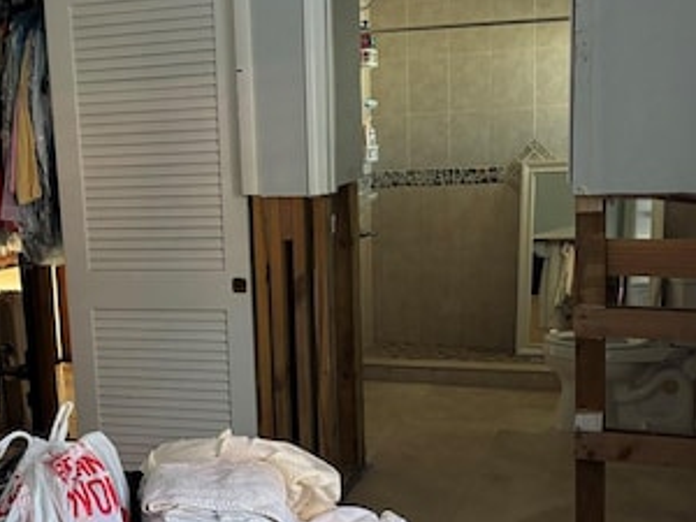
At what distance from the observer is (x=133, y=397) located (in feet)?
12.9

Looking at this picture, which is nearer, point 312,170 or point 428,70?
point 312,170

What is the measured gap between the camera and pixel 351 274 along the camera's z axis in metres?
4.25

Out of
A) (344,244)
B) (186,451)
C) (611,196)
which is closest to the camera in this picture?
(186,451)

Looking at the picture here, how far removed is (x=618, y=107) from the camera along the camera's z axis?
326cm

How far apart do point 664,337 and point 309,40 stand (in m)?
1.42

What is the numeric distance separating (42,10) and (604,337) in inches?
91.8

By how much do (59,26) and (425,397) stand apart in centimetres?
265

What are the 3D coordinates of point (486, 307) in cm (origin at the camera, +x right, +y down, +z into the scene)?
(75, 26, 606)

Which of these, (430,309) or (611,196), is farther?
(430,309)

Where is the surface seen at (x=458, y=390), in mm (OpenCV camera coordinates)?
(556, 668, 5579)

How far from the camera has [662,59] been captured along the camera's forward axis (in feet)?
10.5

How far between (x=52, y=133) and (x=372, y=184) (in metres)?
2.49

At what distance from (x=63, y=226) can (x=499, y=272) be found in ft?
9.21

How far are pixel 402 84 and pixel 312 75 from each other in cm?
259

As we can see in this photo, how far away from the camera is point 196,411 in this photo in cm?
384

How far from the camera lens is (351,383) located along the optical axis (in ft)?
13.6

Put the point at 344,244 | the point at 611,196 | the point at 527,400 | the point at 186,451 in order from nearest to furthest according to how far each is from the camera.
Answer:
the point at 186,451 < the point at 611,196 < the point at 344,244 < the point at 527,400

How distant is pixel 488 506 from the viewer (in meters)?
3.90

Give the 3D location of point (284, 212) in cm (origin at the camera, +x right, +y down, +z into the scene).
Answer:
(-22, -16, 367)

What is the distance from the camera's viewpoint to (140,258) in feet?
12.6

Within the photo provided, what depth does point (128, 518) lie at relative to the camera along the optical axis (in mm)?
1765

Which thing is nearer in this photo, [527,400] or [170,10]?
[170,10]
